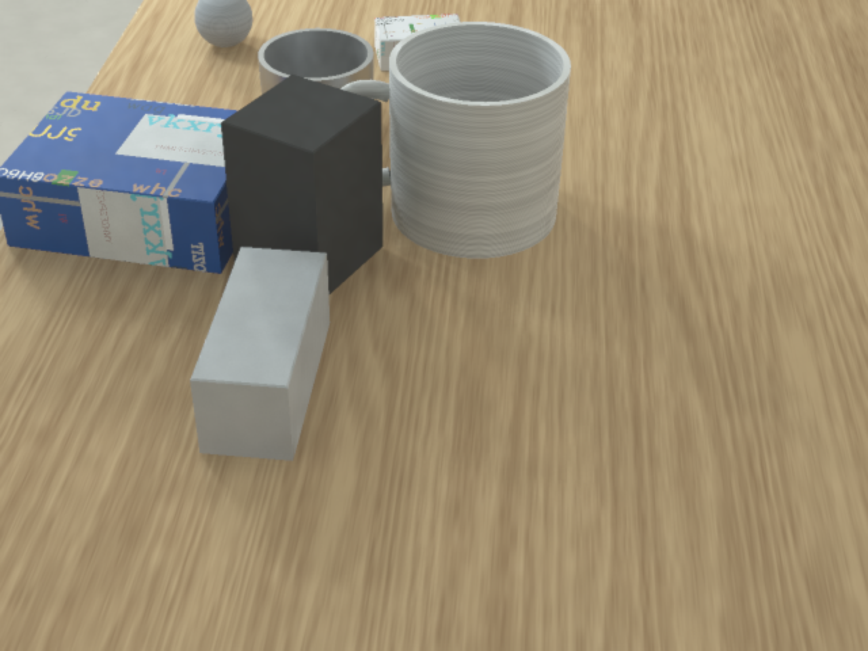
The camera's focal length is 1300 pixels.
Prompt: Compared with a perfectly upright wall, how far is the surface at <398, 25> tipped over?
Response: Approximately 90 degrees.

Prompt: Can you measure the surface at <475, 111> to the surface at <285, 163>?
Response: Approximately 10 cm.

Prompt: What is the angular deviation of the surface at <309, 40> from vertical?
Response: Approximately 0 degrees.

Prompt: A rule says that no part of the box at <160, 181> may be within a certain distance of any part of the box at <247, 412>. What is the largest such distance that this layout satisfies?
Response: Approximately 4 cm.

